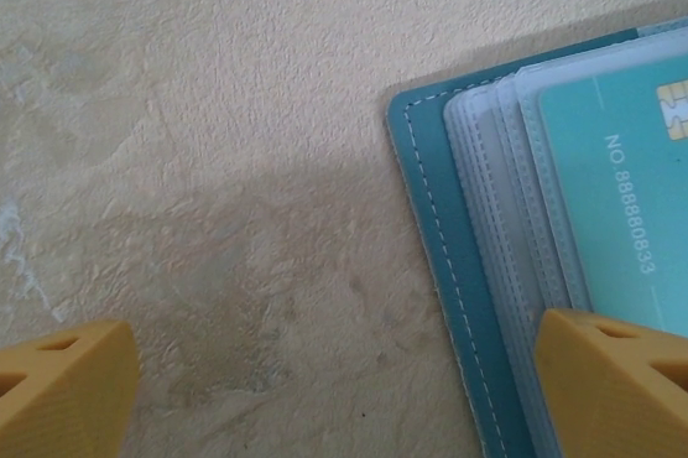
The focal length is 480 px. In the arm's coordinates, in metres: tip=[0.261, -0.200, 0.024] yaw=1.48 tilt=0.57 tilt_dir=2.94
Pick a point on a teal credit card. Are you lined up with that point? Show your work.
Teal credit card: at (636, 134)
Spot straight below the gripper: (328, 323)
Offset right in the image ≈ 0.060 m
Offset up in the image ≈ 0.040 m
Image right, in the arm's axes = (cos(yaw), sin(yaw)) = (cos(1.48), sin(1.48)) = (0.091, 0.996)
Image up, in the arm's axes = (-sin(yaw), cos(yaw)) = (-0.996, 0.091)
Move = offset right × image right + offset up × image up = 0.060 × (0.091, 0.996) + 0.040 × (-0.996, 0.091) = (-0.034, 0.063) m
Goal = tip + move = (0.261, -0.200) + (-0.034, 0.063) = (0.227, -0.137) m
Length of the move = √((-0.034)² + 0.063²) = 0.072 m
Lined up (within 0.02 m)? 0.072 ≥ 0.02, so no
